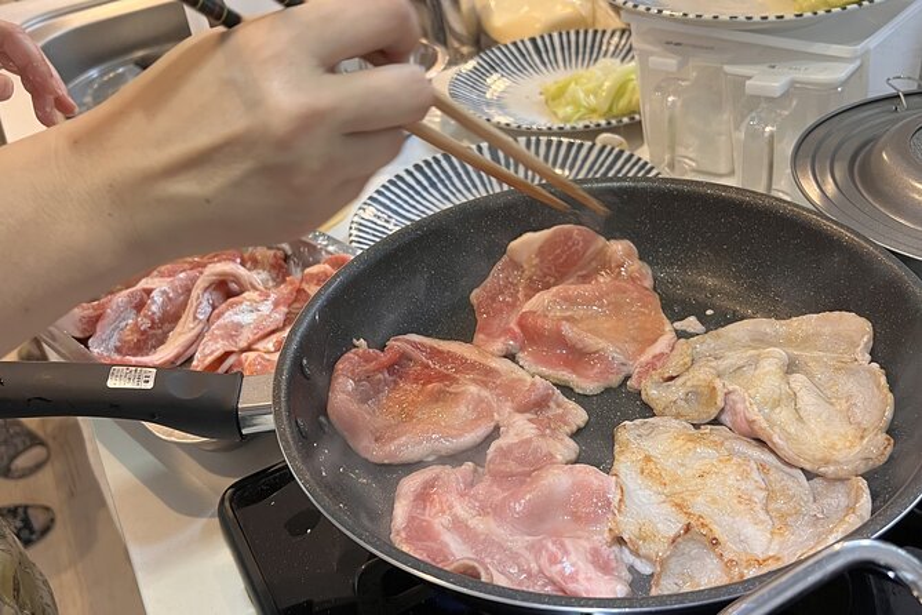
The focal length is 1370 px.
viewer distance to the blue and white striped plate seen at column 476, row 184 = 79.5 centimeters.
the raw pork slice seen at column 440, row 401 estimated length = 12.0 centimeters.
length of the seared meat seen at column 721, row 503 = 10.1 centimeters.
